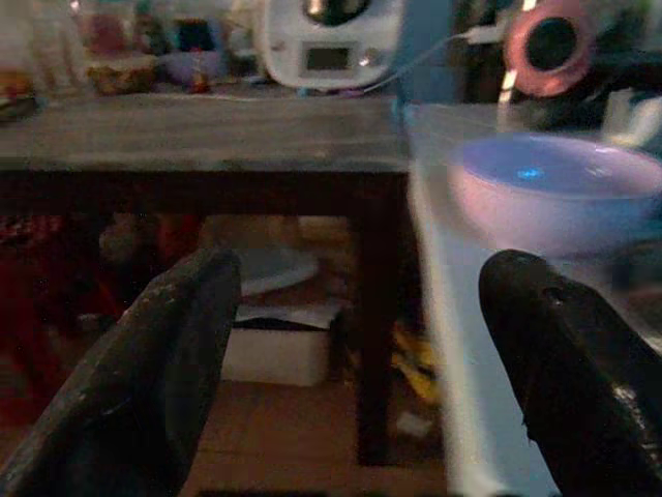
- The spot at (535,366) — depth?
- Around 3.0 inches
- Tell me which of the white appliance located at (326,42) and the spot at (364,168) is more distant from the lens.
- The white appliance located at (326,42)
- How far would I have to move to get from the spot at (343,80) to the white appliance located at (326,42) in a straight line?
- Around 3.3 inches
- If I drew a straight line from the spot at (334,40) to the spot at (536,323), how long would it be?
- Around 32.3 inches
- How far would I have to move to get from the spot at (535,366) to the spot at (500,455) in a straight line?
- Around 4.9 inches
